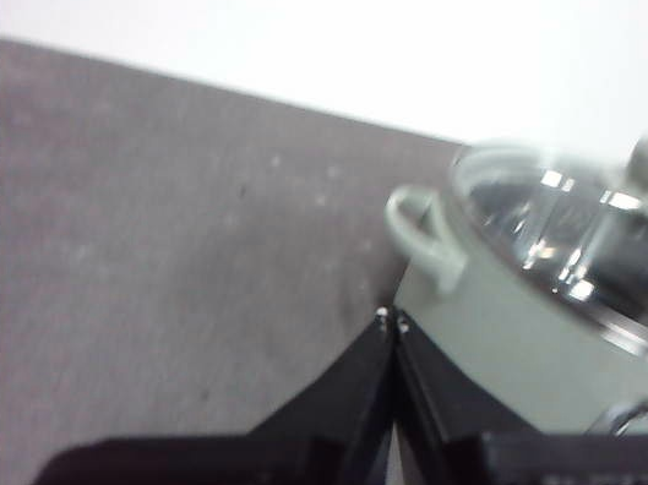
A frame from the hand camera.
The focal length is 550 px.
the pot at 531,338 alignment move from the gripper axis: 3 in to the right, 3 in down.
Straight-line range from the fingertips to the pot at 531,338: 6 in.
